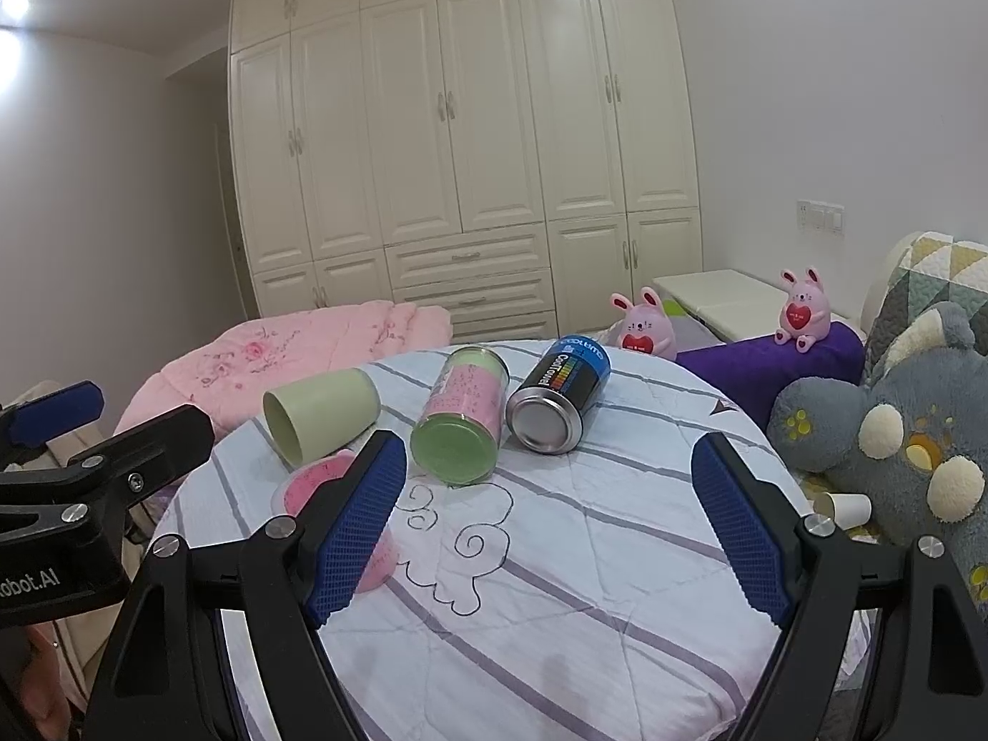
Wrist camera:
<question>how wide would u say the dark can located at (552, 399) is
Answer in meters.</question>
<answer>About 0.053 m.</answer>
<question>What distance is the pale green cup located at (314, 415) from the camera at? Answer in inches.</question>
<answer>Roughly 13.5 in from the viewpoint.</answer>
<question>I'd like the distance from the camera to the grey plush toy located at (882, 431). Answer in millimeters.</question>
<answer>About 523 mm from the camera.</answer>
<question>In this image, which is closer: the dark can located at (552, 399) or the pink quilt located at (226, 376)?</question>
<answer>The closer one is the dark can.</answer>
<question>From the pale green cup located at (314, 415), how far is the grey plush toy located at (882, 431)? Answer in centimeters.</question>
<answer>Roughly 75.0 cm.</answer>
